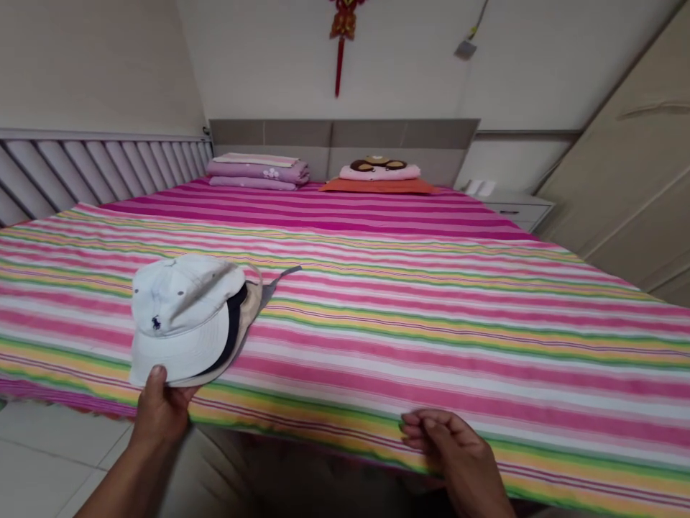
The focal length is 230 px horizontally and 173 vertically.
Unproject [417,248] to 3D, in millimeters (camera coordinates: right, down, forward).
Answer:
(233, -46, 820)

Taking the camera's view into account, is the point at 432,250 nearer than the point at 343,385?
No

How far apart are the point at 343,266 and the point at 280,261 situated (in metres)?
0.18

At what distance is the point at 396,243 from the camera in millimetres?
853

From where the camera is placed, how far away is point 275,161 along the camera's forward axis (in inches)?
57.62

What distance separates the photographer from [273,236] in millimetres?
783

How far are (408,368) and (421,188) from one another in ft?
4.96

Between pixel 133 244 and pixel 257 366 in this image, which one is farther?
pixel 133 244

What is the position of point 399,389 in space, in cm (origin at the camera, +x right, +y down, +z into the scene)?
(7.8, 26.1, 35.8)

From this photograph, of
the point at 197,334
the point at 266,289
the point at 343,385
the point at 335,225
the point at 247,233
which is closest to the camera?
the point at 197,334

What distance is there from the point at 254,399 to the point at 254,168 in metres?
1.64

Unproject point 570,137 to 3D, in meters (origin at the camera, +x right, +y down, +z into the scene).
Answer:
(1.507, -1.104, 1.880)

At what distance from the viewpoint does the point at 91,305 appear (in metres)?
0.40

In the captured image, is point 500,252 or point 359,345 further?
point 500,252

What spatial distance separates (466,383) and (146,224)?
1.16m

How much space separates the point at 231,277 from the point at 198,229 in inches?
22.99

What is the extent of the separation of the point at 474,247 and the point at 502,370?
56.1 cm

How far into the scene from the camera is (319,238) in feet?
2.67

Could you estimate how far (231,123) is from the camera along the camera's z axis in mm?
1649

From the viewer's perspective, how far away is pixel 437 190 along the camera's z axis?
164.9 cm

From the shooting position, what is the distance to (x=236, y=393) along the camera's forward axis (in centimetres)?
31.9

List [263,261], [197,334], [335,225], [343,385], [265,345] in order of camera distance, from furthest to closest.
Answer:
[335,225] > [263,261] > [265,345] > [343,385] > [197,334]

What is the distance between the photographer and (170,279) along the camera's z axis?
0.29 metres
